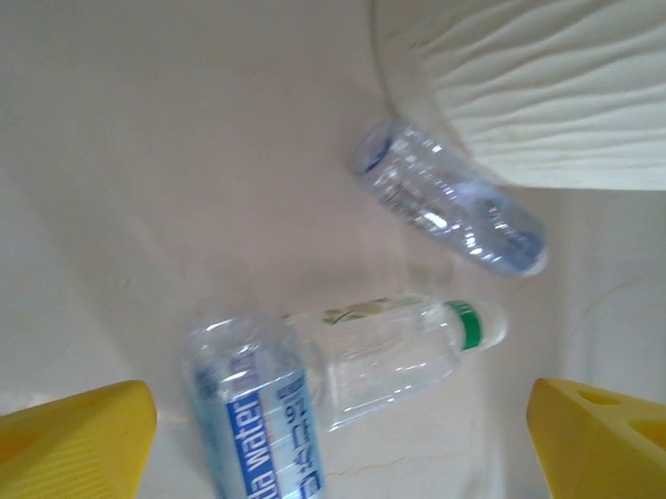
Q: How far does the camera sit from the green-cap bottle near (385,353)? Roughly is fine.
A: 232 mm
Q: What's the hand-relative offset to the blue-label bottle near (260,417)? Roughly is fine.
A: left by 37 mm, down by 84 mm, forward by 71 mm
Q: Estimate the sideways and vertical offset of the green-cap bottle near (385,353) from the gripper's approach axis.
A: right by 27 mm, down by 82 mm
